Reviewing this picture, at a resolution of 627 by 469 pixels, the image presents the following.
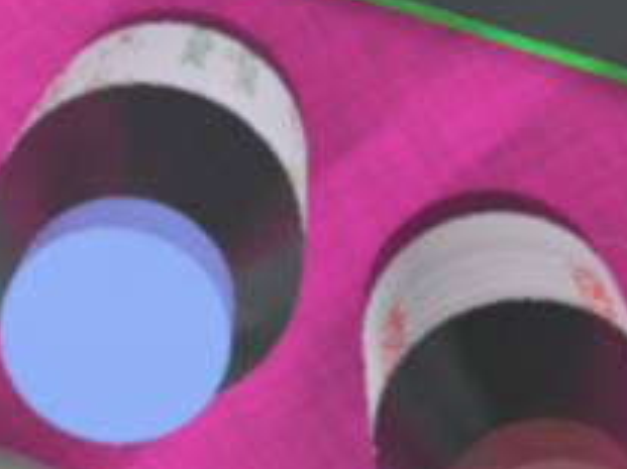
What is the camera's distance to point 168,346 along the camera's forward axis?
0.209 meters

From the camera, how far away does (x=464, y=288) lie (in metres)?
0.260

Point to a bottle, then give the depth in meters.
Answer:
(146, 225), 0.207 meters

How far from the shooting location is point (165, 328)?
0.682 feet

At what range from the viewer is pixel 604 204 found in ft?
1.007

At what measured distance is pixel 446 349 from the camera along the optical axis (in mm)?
243
